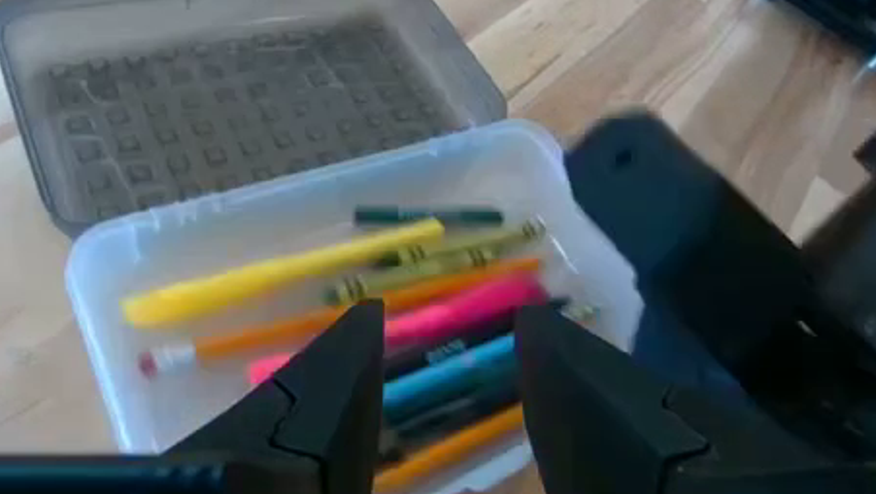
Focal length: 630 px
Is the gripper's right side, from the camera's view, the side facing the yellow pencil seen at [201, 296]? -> no
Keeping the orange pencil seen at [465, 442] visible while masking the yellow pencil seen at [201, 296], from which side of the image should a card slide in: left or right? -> left
